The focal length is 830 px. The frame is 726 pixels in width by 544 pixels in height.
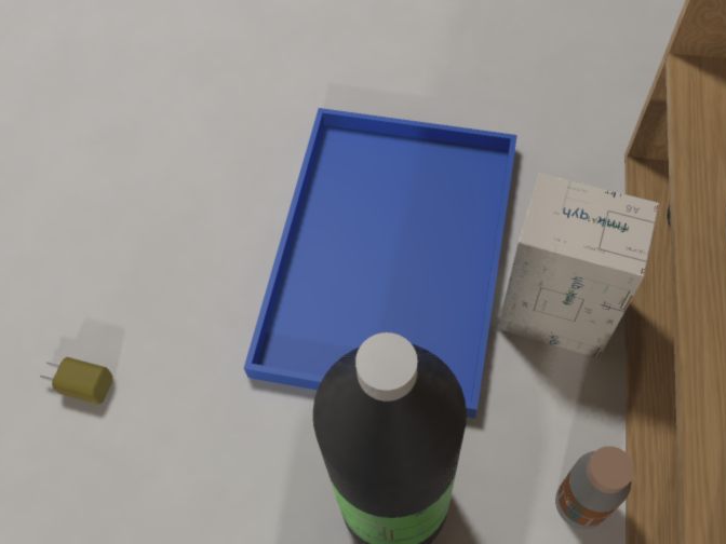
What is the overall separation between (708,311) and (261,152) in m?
0.464

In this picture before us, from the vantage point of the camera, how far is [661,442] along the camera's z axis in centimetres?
67.9

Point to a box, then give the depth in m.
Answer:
(577, 263), 0.603 m

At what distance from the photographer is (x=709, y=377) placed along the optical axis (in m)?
0.552

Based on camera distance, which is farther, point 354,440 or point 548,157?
point 548,157

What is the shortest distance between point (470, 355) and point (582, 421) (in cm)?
11.0

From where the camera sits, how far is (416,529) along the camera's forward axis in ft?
1.868

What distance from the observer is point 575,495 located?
60.5 cm

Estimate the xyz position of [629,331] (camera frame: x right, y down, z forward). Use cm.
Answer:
(23.5, 5.3, 72.6)

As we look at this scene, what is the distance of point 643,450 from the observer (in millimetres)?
677

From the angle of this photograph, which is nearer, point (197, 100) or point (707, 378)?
point (707, 378)

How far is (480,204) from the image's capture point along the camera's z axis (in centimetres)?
80.3

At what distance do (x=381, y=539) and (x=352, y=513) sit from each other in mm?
53

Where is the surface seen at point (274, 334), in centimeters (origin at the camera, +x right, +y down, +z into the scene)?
(-8.0, 5.6, 74.9)

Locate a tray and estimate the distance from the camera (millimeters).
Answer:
[386, 247], 786 millimeters

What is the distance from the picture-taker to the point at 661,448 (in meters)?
0.677

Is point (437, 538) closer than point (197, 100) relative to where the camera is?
Yes

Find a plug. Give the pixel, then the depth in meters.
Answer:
(81, 380), 0.710 meters

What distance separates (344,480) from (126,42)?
64.0 cm

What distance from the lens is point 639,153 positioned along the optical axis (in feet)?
2.644

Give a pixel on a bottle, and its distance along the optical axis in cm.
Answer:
(594, 487), 58.1 cm
